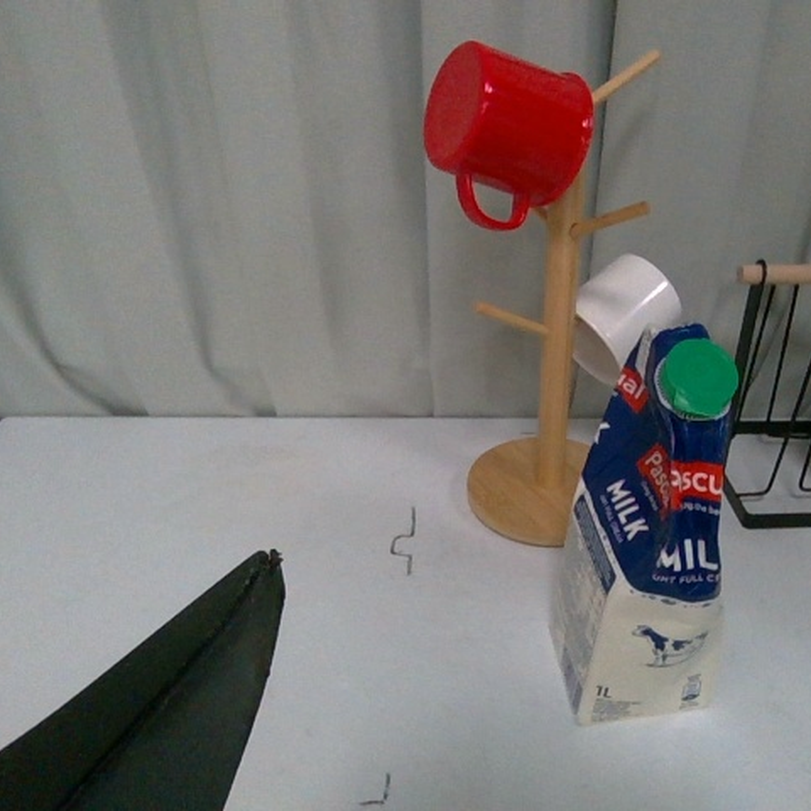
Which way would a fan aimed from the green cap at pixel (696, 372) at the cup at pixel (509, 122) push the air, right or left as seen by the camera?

left

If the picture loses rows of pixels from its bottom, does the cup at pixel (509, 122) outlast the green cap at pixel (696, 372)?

yes

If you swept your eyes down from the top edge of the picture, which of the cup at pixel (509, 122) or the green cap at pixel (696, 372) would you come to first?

the cup

